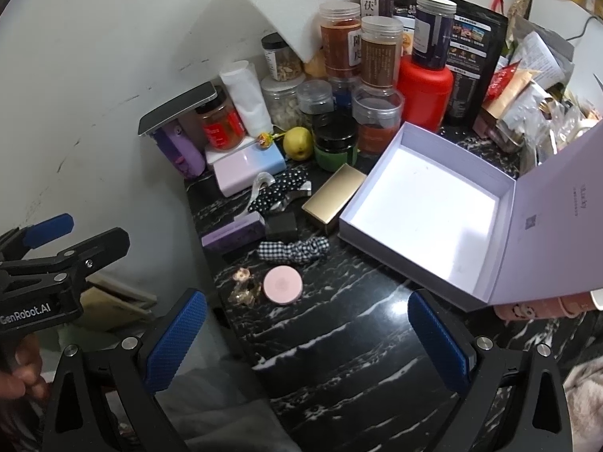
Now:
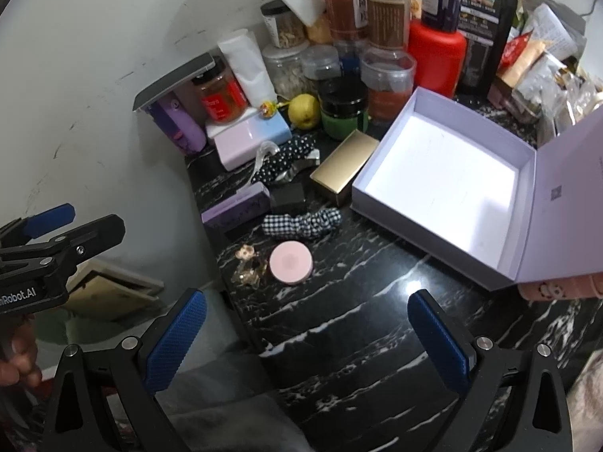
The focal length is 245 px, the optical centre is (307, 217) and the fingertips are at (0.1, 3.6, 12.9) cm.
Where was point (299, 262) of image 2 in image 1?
[290, 285]
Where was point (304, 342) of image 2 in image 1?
[293, 357]
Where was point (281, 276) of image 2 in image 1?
[273, 297]
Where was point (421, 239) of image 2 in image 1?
[402, 266]
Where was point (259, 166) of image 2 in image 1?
[256, 196]
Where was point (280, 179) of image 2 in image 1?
[274, 208]
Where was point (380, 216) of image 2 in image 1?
[364, 245]
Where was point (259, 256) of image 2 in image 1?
[254, 278]
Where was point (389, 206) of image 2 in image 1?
[372, 238]
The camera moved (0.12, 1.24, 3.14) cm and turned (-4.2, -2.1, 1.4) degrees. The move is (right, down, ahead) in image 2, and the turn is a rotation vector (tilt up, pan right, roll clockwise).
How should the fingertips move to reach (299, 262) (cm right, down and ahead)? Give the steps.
In image 1: (290, 285)
Lens distortion: small
Without the rotation = (290, 285) rotated by (4.2, 2.1, -1.4) degrees = (301, 266)
Parallax in y = 266 - 262 = 4 px, too small to triangulate
Depth by eye ~ 27.9 cm
Right of the camera = (x - centre x) * depth / focal length = (299 - 307) * 27.9 / 245 = -0.9 cm
Down from the camera = (y - centre y) * depth / focal length = (262 - 217) * 27.9 / 245 = 5.1 cm
From the fingertips = (right, down, depth) - fingertips = (-0.9, 5.1, 27.9) - (0.1, 3.6, 12.9) = (-1.0, 1.5, 15.0) cm
Between the fingers? no
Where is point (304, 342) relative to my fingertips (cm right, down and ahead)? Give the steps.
In image 1: (293, 357)
Lens distortion: too large to triangulate
Depth by eye ~ 26.0 cm
Right of the camera ~ -0.4 cm
Down from the camera ~ 14.6 cm
From the fingertips = (right, down, depth) - fingertips = (-0.4, 14.6, 26.0) - (0.1, 3.6, 12.9) = (-0.5, 11.0, 13.1) cm
Between the fingers? no
